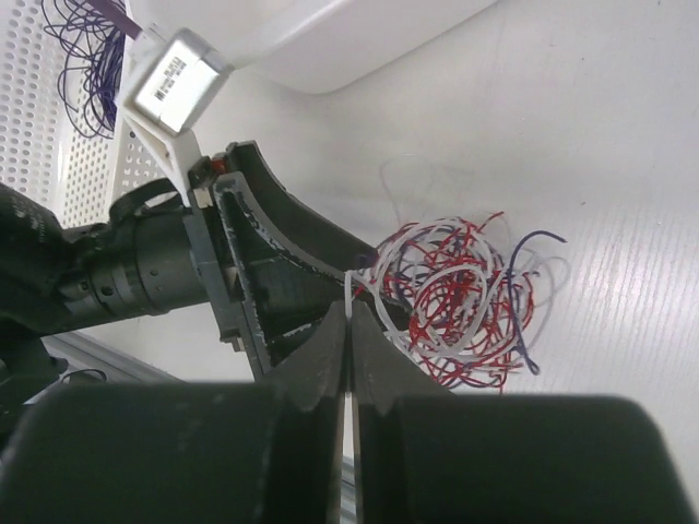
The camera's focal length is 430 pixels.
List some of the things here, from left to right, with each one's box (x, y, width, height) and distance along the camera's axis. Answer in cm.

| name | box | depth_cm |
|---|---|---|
| white perforated basket | [0, 0, 163, 227] | 53.3 |
| dark blue wire bundle | [42, 0, 84, 139] | 50.1 |
| white plastic bin | [132, 0, 364, 94] | 28.9 |

